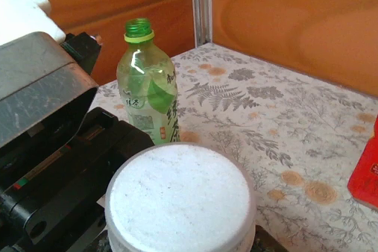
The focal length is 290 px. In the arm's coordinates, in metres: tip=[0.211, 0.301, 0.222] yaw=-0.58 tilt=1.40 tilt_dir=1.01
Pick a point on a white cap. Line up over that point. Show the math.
White cap: pixel (180, 202)
Going straight down, the gripper lands at: (180, 241)
Error right in the image ≈ 0.002 m
Error up in the image ≈ -0.009 m (as if seen from straight overhead; perspective puts the point's pixel above the landing spot)
Image right, in the arm's axes = (cos(yaw), sin(yaw)) = (cos(-0.58), sin(-0.58)) = (0.836, -0.548)
Image up, in the arm's axes = (-sin(yaw), cos(yaw)) = (0.548, 0.836)
Move = error right × image right + error up × image up = 0.002 × (0.836, -0.548) + (-0.009) × (0.548, 0.836) = (-0.003, -0.009) m
Goal = tip + move = (0.211, 0.301) + (-0.003, -0.009) = (0.208, 0.292) m
Distance to move = √((-0.003)² + (-0.009)²) = 0.009 m
Lined up before the move (within 0.02 m)? 0.009 < 0.02, so yes
